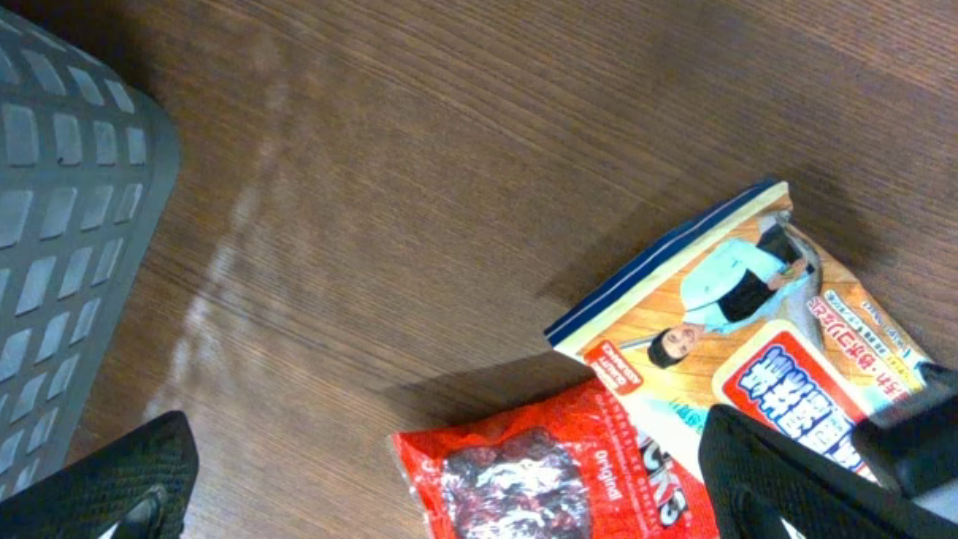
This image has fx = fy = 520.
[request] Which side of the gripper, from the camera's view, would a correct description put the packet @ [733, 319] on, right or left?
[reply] right
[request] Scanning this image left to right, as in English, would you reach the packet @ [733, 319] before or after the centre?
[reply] after
